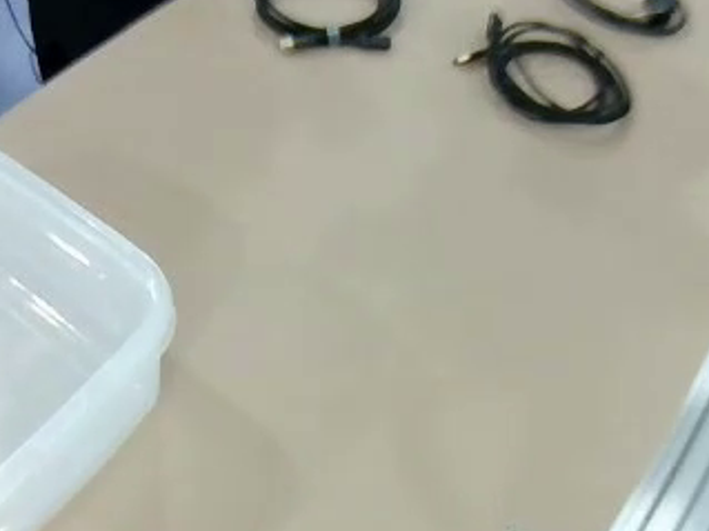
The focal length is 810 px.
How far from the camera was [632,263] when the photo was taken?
24.64 inches

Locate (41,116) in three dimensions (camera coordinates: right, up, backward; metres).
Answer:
(-0.273, 0.137, -0.669)

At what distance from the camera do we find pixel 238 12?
776 millimetres

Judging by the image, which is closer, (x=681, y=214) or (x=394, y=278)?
(x=394, y=278)

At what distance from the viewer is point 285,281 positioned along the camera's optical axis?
0.583 m

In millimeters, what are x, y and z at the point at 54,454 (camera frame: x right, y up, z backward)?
(-152, -95, -381)

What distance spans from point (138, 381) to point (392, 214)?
0.267 meters

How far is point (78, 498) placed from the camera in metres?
0.466

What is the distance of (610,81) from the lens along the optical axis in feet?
2.458

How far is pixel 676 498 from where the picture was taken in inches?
26.15

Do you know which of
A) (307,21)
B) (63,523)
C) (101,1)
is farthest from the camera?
(101,1)

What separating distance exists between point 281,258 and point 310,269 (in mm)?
23

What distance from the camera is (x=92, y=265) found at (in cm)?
46.7

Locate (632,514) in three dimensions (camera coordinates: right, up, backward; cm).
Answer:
(24.7, -20.9, -65.2)

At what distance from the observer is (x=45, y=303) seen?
54.1 cm

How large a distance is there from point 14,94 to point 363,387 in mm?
1803

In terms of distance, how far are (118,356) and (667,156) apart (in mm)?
536

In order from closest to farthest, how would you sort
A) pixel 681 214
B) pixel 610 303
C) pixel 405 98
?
pixel 610 303 → pixel 681 214 → pixel 405 98

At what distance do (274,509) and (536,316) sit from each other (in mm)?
241

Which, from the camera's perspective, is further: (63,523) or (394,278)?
(394,278)

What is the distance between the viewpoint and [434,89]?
72.7 centimetres

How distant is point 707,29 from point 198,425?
2.392 ft

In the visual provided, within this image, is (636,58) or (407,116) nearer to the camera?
(407,116)
